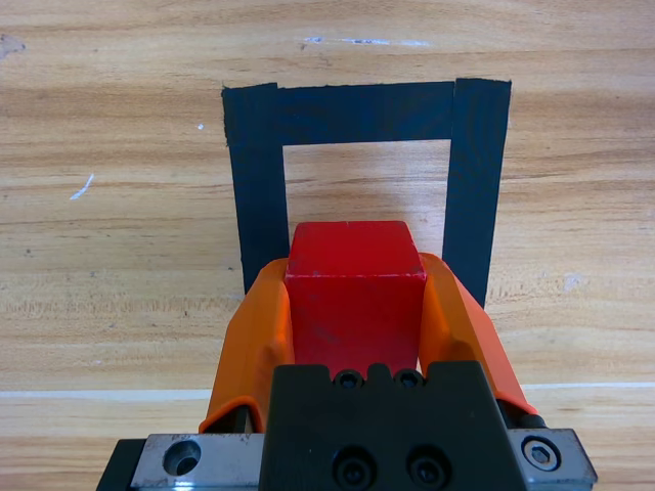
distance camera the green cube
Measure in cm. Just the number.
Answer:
not in this picture
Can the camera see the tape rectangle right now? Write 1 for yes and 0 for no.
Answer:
1
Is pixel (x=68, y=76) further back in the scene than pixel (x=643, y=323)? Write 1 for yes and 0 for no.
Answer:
0
